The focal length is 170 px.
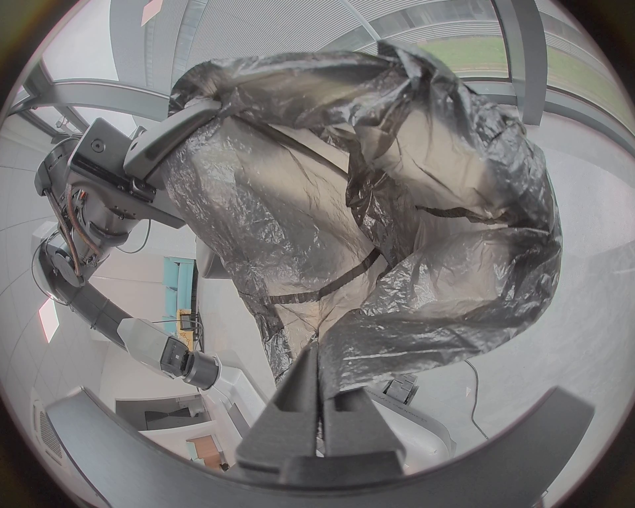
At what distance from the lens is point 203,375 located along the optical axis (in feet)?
0.986
